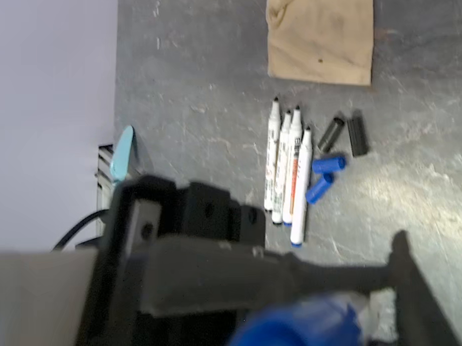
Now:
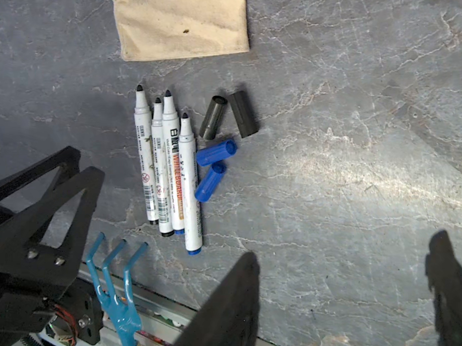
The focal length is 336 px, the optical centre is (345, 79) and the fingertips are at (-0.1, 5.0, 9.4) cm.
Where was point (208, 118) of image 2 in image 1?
[327, 135]
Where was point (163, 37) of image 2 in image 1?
[302, 62]
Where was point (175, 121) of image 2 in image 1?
[300, 132]
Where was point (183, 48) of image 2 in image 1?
[316, 73]
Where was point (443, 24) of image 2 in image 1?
out of view
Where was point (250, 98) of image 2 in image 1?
[364, 124]
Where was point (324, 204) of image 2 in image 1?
[417, 232]
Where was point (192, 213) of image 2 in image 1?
[300, 211]
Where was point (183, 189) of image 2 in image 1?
[296, 189]
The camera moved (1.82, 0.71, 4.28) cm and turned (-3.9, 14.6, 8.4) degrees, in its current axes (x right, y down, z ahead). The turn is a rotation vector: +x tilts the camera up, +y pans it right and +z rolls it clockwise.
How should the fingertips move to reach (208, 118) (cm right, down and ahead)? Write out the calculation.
In image 1: (327, 135)
Lens distortion: small
With the camera's turn undone = (327, 135) rotated by (3.9, -14.6, -8.4) degrees = (246, 122)
Shift in x = 246 - 208 = 38 px
Pixels from centre = 246 - 345 = -99 px
Depth = (focal length · move right - pixels from centre · move ahead) / shift = (336 · 1.82 - (-99) · 4.28) / 38 = (611.52 - (-423.72)) / 38 = 1035.24 / 38 = 27.2 cm
Right of the camera = (x - centre x) · depth / focal length = (208 - 345) · 27.2 / 336 = -11.1 cm
Down from the camera = (y - centre y) · depth / focal length = (118 - 79) · 27.2 / 336 = 3.2 cm
From the fingertips = (right, down, depth) - fingertips = (-11.1, 3.2, 27.2) - (-0.1, 5.0, 9.4) = (-11.0, -1.8, 17.8) cm
Would closing now pinch that exact spot? no
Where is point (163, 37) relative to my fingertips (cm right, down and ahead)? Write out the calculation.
In image 1: (302, 62)
Lens distortion: small
With the camera's turn undone = (302, 62) rotated by (3.9, -14.6, -8.4) degrees = (206, 50)
Shift in x = 206 - 163 = 43 px
Pixels from centre = 206 - 345 = -139 px
Depth = (focal length · move right - pixels from centre · move ahead) / shift = (336 · 1.82 - (-139) · 4.28) / 43 = (611.52 - (-594.92)) / 43 = 1206.44 / 43 = 28.1 cm
Right of the camera ≈ -15.2 cm
Down from the camera ≈ -3.3 cm
From the fingertips = (right, down, depth) - fingertips = (-15.2, -3.3, 28.1) - (-0.1, 5.0, 9.4) = (-15.1, -8.3, 18.7) cm
Would closing now pinch that exact spot? no
